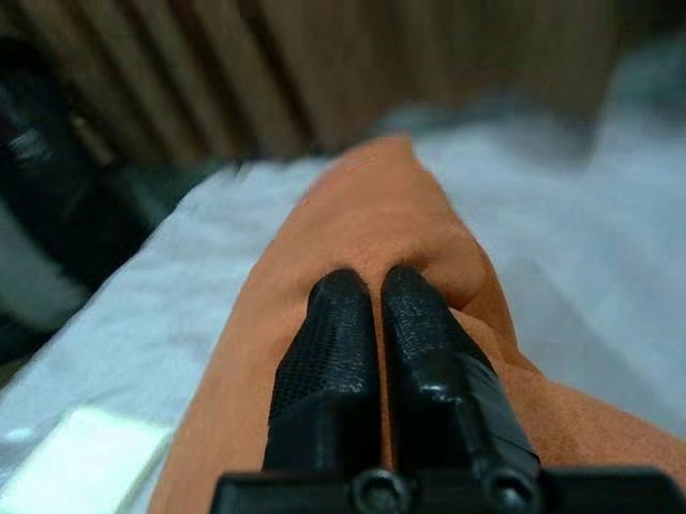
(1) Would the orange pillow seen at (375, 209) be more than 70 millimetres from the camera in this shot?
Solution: Yes
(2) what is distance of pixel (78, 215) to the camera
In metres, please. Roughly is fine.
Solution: 0.98 metres
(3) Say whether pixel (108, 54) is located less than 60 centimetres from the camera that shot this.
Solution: No
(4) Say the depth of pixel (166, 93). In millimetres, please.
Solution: 886 millimetres
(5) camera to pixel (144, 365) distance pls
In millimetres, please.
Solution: 577 millimetres
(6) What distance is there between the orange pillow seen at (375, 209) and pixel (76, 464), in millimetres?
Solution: 541 millimetres
